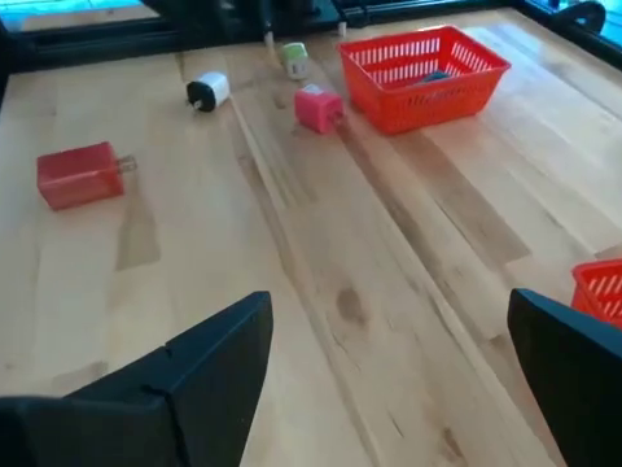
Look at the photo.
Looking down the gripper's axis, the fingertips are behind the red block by 9 in.
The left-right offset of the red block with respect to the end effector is 9 in left.
